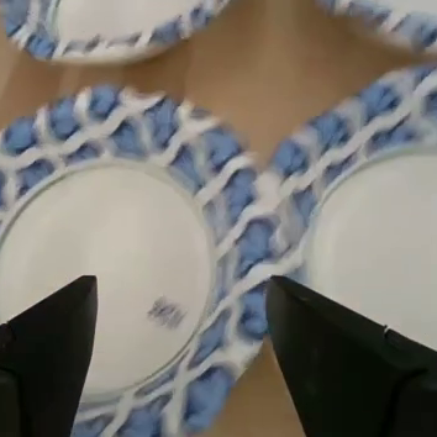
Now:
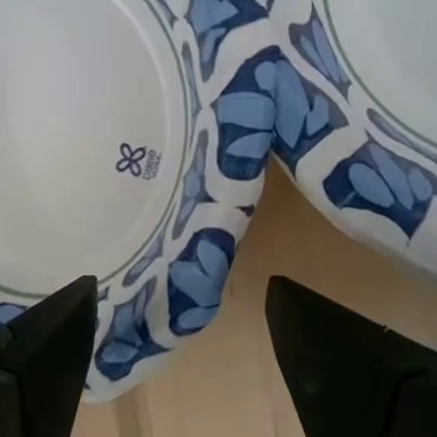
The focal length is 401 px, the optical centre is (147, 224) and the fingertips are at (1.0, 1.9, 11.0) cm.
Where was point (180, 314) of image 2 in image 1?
[192, 413]
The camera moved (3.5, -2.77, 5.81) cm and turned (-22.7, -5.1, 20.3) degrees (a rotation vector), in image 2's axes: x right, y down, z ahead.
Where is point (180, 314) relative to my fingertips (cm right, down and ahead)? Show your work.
Same point in image 1: (192, 413)
Lens distortion: small
Without the rotation = (192, 413) rotated by (22.7, 5.1, -20.3) degrees = (255, 216)
Disparity in y = 216 - 314 = -98 px
Pixels from centre = 216 - 224 = -8 px
Depth = (focal length * move down - pixels from centre * move ahead) / disparity = (401 * (-2.77) - (-8) * 5.81) / (-98) = (-1110.77 - (-46.48)) / (-98) = -1064.29 / (-98) = 10.9 cm
Right of the camera = (x - centre x) * depth / focal length = (180 - 147) * 10.9 / 401 = 0.9 cm
Down from the camera = (y - centre y) * depth / focal length = (314 - 224) * 10.9 / 401 = 2.4 cm
Offset = (right, down, depth) - fingertips = (0.9, 2.4, 10.9) - (1.0, 1.9, 11.0) = (-0.1, 0.5, -0.1) cm
Between the fingers? yes
